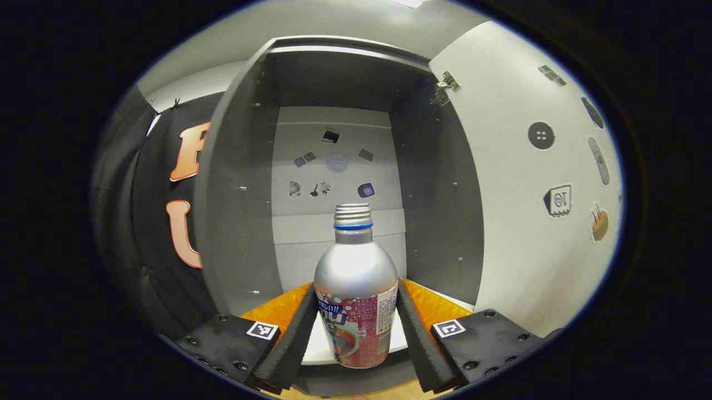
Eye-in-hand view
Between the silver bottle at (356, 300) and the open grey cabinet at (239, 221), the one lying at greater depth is the open grey cabinet.
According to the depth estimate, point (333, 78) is 334mm from the camera.
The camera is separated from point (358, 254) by 113mm.
